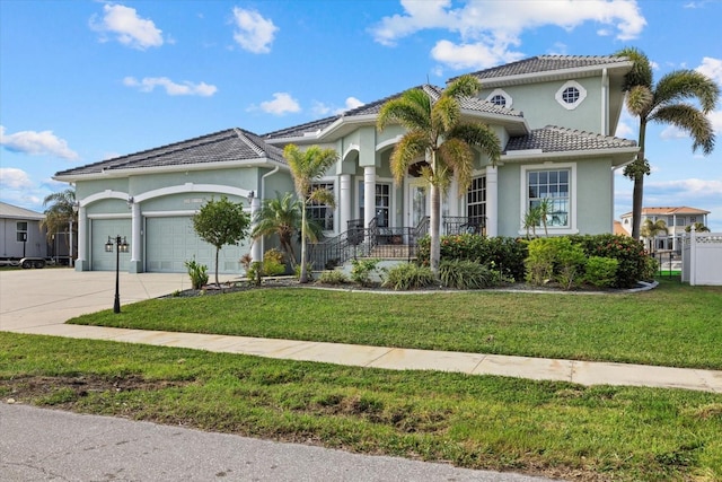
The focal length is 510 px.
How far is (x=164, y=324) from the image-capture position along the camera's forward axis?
1062 cm

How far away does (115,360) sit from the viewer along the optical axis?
7594 millimetres

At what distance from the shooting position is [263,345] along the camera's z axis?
8.60 meters

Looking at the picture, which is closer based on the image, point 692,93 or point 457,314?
point 457,314

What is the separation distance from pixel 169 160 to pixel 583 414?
67.0ft

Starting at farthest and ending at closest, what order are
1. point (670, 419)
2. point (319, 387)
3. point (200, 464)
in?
1. point (319, 387)
2. point (670, 419)
3. point (200, 464)

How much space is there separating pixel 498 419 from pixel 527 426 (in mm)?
288

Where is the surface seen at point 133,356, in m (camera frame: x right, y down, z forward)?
(-3.50, 1.77, 7.88)

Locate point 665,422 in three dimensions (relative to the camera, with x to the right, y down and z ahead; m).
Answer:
(2.81, 1.68, 4.73)

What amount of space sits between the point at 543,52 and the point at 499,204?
9817 millimetres

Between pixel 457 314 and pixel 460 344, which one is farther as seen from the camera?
pixel 457 314

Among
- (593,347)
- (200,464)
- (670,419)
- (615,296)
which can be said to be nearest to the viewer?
(200,464)

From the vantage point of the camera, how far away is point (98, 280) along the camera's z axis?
19.4 m

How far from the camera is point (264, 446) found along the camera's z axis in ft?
14.5

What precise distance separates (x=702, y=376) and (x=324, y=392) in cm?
477

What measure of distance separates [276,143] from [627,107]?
14155mm

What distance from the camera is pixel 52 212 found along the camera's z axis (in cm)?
3541

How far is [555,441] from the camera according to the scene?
4297 millimetres

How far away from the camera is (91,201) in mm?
23906

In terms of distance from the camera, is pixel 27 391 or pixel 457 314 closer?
pixel 27 391

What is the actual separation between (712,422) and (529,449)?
6.30ft

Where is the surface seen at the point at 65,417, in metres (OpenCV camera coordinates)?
(-3.05, 1.82, 5.29)

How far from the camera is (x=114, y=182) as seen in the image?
77.0 feet
